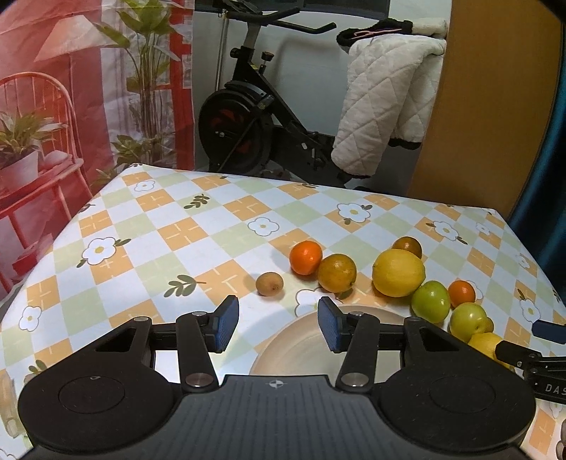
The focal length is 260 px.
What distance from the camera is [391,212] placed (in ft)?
1.440

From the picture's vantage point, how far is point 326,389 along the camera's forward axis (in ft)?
0.185

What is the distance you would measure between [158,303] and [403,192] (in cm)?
123.5

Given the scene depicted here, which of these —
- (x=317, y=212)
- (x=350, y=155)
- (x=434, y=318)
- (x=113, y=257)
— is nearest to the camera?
(x=434, y=318)

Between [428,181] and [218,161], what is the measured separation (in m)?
1.074

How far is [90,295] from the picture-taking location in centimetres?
25.1

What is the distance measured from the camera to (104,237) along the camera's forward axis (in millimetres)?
327

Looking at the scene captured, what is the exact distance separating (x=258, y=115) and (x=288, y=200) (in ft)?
2.652

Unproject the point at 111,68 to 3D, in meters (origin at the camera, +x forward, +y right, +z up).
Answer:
(0.578, -0.519, 0.537)

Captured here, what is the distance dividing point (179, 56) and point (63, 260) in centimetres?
86.8

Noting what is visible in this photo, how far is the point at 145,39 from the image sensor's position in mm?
613

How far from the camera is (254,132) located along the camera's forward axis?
115.8 centimetres

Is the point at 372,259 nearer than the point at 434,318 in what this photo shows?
No

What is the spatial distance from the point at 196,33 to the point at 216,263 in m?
1.391

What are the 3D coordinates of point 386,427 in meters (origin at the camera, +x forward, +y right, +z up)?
(0.041, 0.023, -0.039)

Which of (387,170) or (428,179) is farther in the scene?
(387,170)

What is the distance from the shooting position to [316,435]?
42 mm

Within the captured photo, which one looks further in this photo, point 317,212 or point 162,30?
point 162,30

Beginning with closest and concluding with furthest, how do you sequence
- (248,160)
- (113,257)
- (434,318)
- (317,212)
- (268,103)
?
(434,318) < (113,257) < (317,212) < (268,103) < (248,160)

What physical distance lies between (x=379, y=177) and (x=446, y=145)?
26.74 inches

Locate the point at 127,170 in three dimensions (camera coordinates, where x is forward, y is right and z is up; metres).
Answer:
(0.489, -0.320, 0.147)

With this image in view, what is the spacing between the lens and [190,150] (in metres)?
1.054

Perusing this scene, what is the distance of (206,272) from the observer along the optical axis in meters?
0.301
